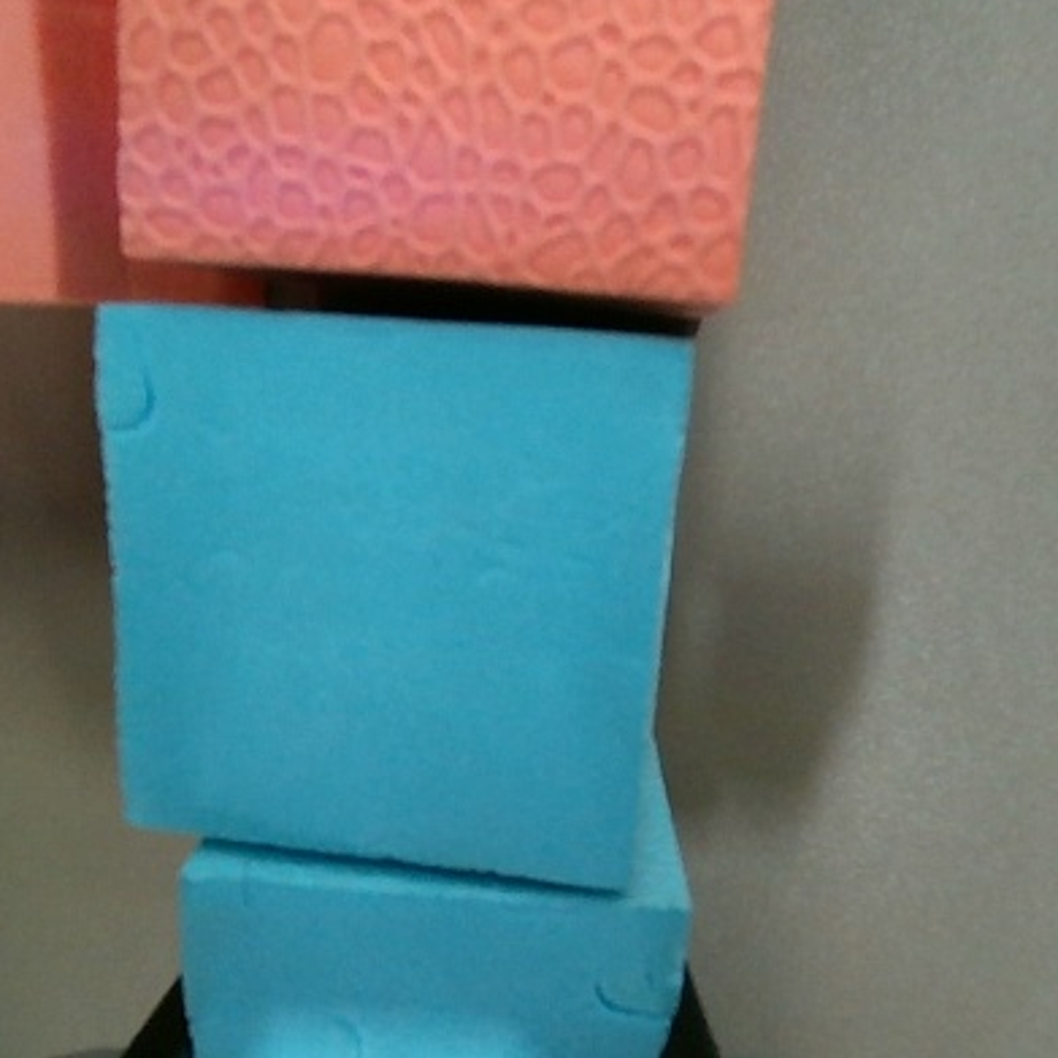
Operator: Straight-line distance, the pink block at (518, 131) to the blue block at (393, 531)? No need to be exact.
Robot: 39 mm.
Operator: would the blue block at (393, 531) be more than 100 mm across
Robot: No.
